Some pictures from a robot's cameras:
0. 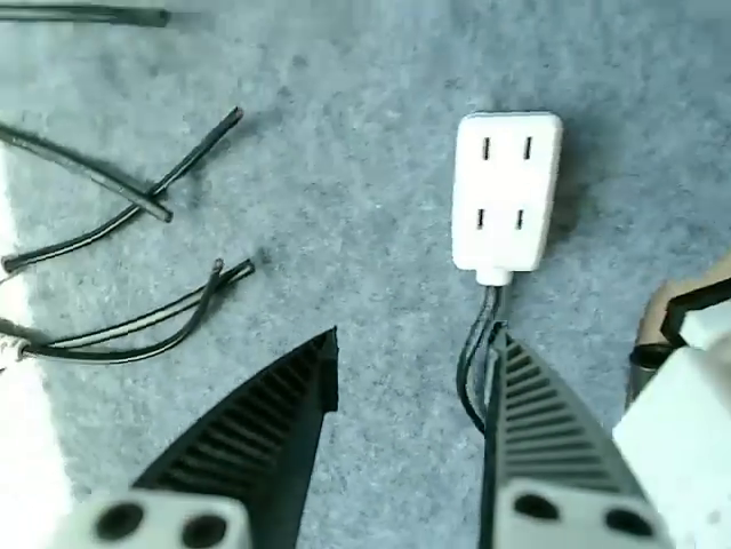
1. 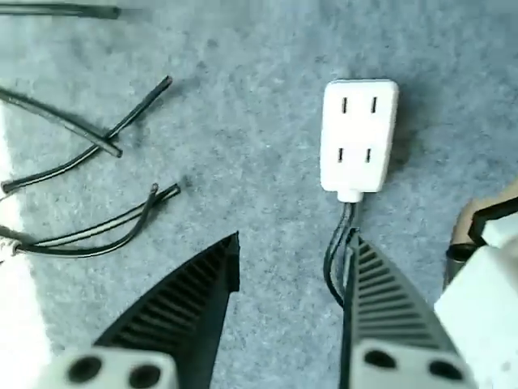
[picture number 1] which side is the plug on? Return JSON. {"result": "right"}
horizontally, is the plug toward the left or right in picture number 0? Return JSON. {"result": "right"}
